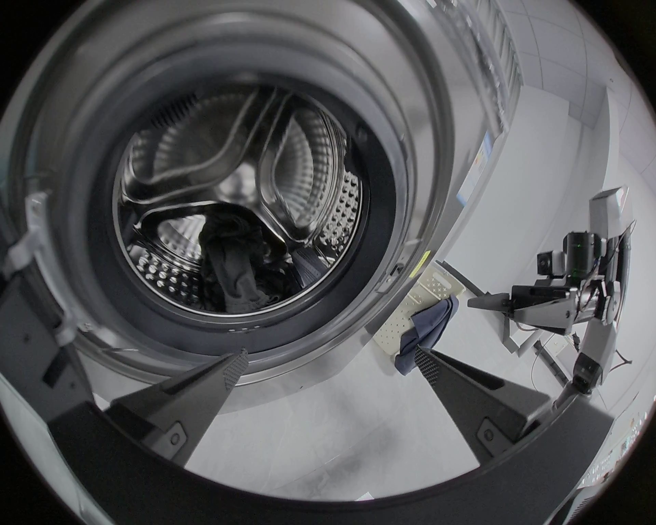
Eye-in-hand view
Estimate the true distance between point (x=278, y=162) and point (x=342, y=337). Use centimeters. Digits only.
39.5
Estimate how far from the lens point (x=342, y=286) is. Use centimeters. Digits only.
29.7
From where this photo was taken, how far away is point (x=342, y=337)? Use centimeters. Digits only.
33.5
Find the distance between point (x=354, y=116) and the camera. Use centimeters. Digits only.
11.4
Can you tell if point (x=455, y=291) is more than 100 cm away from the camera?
No.
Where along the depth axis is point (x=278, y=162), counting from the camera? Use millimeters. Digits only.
352
